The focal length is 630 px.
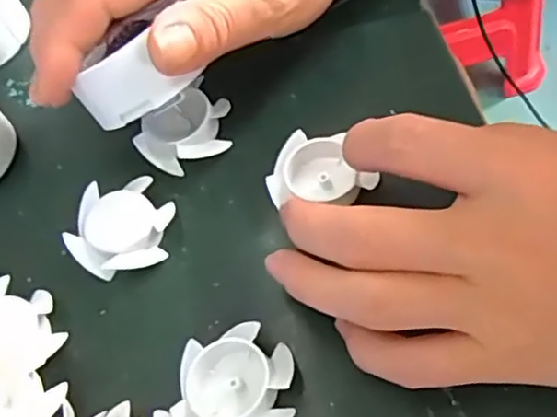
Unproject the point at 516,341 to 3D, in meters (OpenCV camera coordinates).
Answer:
(0.070, 0.039, 0.176)

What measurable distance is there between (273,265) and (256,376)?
0.126 feet

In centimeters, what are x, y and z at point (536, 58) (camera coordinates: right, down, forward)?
(46.9, -27.0, 112.3)

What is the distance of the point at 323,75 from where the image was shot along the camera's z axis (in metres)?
0.28

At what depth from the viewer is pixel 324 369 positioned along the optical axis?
0.687ft

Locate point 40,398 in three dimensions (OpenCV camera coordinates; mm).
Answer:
(-78, 63, 210)

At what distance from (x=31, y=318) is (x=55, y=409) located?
0.04 meters

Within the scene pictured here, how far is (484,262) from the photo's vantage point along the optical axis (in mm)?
173

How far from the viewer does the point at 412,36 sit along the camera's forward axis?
0.28 m

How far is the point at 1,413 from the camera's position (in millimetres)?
212

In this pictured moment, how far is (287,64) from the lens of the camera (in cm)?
28.1

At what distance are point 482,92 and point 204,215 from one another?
1011 millimetres

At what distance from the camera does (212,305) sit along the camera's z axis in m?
0.23

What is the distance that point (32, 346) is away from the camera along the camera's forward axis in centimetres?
23.1

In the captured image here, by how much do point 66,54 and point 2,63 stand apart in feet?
0.37

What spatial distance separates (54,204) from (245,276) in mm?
95

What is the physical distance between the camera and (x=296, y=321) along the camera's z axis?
8.69 inches

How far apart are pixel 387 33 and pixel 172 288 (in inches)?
5.75
